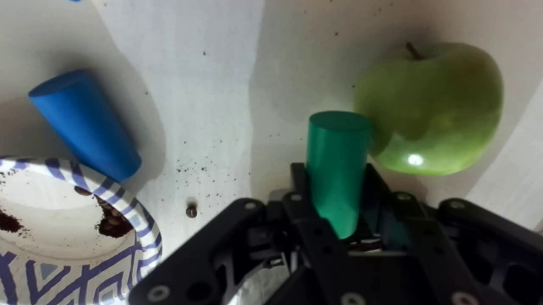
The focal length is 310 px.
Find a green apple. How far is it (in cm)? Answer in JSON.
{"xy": [437, 110], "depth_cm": 14.4}
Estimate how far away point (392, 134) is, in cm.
15.8
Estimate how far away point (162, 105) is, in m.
0.188
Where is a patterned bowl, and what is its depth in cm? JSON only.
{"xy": [146, 231], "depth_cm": 19.6}
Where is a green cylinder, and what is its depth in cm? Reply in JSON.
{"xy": [337, 146], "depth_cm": 14.0}
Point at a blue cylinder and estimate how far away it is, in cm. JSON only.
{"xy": [91, 127], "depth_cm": 16.5}
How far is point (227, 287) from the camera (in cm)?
10.0
